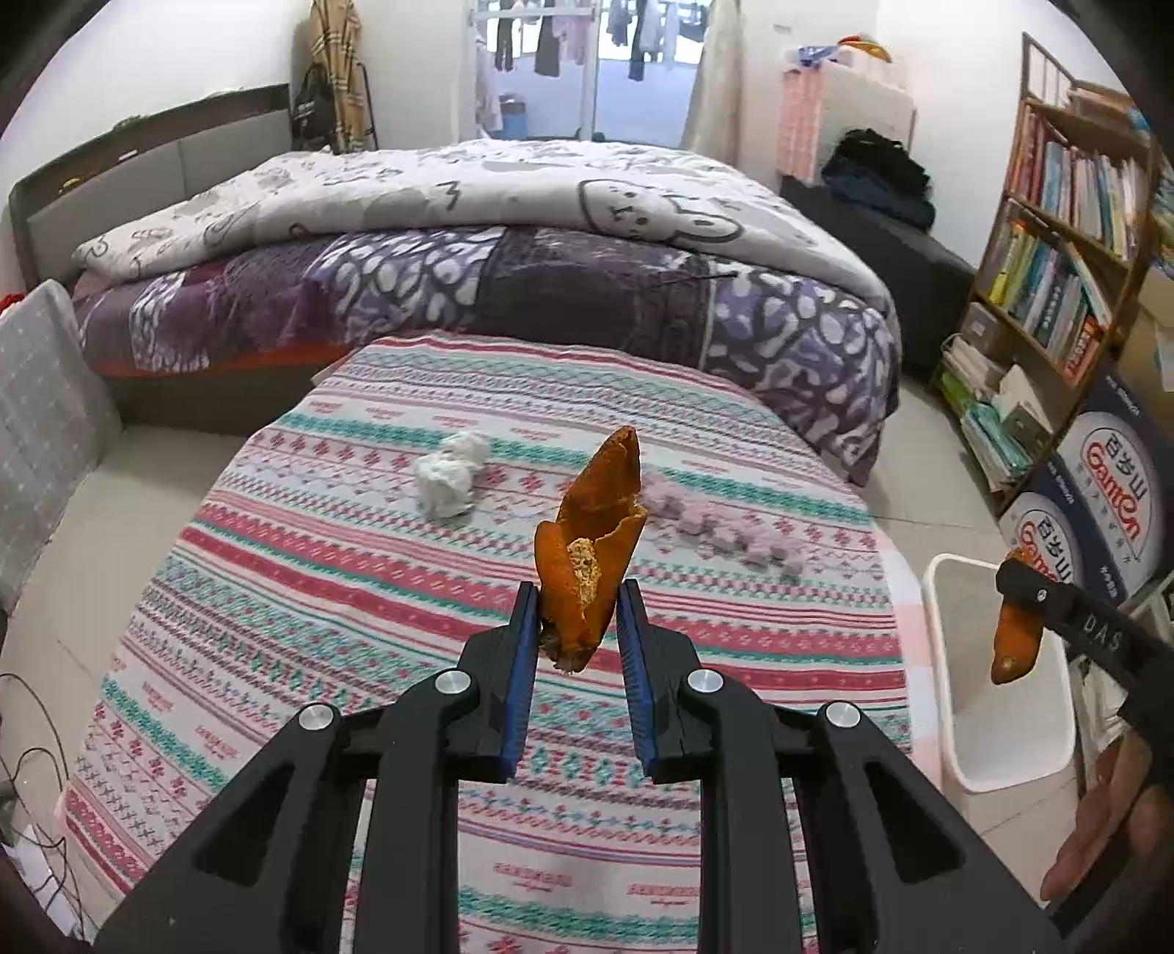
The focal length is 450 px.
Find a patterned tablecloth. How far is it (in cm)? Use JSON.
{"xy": [332, 588], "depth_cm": 27.0}
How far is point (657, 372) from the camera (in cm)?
45.7
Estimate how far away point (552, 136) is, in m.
1.969
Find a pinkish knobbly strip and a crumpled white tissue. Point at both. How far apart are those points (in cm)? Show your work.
Pinkish knobbly strip: at (722, 528), depth: about 31.4 cm
Crumpled white tissue: at (448, 477), depth: about 30.5 cm
Gap across the image: about 19.7 cm
Depth gap = 31.4 - 30.5 = 0.9 cm
Straight-line distance = sqrt(gap across the image^2 + depth gap^2) = sqrt(19.7^2 + 0.9^2) = 19.7 cm
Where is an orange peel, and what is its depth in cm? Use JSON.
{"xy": [591, 539], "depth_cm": 11.7}
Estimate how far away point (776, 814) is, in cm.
4.4
